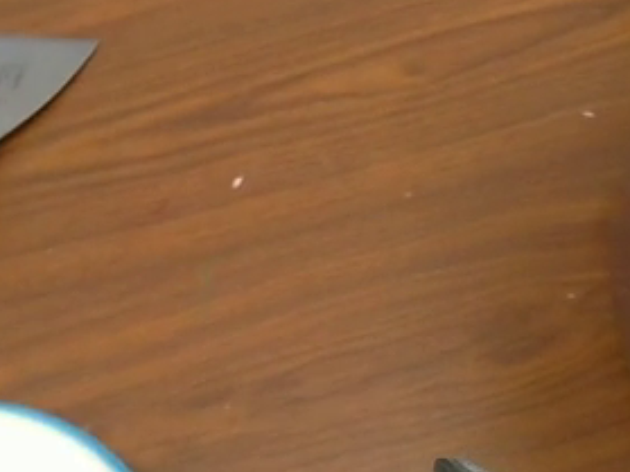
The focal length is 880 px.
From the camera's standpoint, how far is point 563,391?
0.402m

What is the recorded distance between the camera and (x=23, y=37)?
0.527 meters

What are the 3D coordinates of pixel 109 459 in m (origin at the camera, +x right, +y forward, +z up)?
(-0.086, 0.353, -0.093)

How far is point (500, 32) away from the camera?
529 mm

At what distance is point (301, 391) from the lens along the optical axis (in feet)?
1.310

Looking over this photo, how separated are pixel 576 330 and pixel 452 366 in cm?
6.1

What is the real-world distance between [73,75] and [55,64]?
15 mm

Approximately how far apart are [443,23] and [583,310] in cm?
19.7

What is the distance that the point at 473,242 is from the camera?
0.447 meters

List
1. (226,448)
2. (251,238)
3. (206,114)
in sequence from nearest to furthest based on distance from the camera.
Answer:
1. (226,448)
2. (251,238)
3. (206,114)

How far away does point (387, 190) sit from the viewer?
18.30 inches

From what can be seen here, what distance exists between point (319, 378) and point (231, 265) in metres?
0.075

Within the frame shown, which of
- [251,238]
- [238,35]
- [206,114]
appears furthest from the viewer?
[238,35]

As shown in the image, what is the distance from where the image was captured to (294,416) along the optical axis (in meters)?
0.393

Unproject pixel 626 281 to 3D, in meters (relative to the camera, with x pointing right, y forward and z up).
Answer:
(0.145, 0.431, -0.022)

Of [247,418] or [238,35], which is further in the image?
[238,35]

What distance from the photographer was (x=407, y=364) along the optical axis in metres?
0.408

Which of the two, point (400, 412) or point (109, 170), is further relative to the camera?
point (109, 170)

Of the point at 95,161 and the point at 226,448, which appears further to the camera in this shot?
the point at 95,161

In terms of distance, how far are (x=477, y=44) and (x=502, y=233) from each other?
0.129 metres

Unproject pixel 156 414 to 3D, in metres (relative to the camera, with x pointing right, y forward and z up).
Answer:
(-0.072, 0.392, -0.081)

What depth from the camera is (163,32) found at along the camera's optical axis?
0.529m

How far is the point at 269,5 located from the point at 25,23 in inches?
5.83
